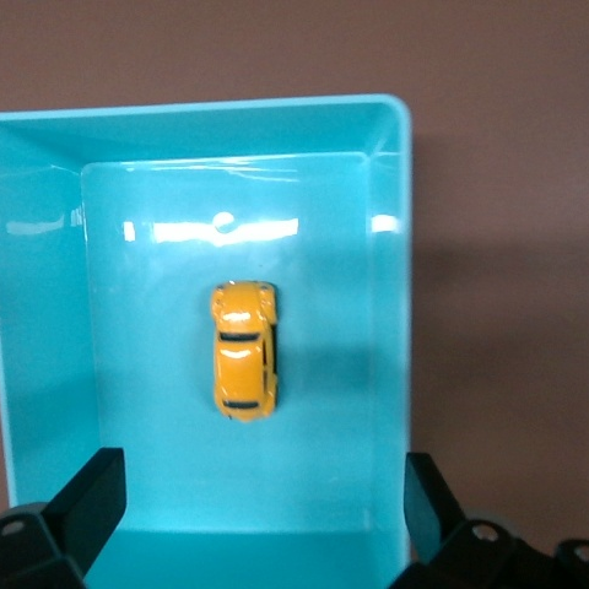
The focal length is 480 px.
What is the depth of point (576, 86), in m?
0.333
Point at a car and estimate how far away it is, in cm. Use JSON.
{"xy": [242, 350], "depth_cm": 33.7}
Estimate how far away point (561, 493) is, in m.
0.368
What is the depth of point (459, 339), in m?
0.358
